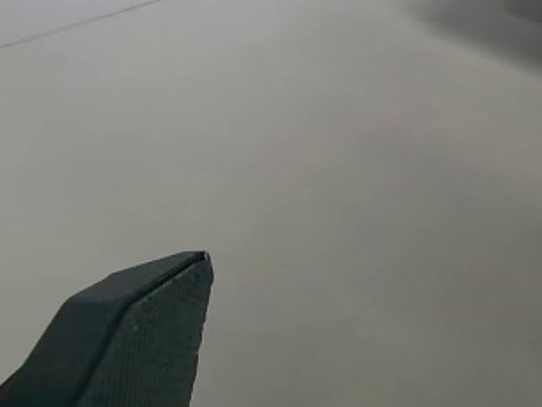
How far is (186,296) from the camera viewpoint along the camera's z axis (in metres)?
0.09

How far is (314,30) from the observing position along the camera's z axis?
25.8 centimetres

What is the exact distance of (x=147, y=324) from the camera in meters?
0.08

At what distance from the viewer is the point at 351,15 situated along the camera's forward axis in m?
0.27

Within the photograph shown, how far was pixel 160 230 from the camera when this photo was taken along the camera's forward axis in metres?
0.18

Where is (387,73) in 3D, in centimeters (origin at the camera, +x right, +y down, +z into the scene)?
(4.0, -4.5, 23.9)

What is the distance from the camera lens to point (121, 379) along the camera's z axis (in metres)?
0.07

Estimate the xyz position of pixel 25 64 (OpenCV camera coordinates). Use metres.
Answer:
(-0.079, -0.045, 0.244)

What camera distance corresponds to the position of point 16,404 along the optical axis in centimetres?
6.6

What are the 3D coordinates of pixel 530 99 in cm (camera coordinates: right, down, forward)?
(8.8, -3.5, 22.8)

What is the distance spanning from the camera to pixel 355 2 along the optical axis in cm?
27.3

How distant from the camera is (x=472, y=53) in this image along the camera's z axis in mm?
248
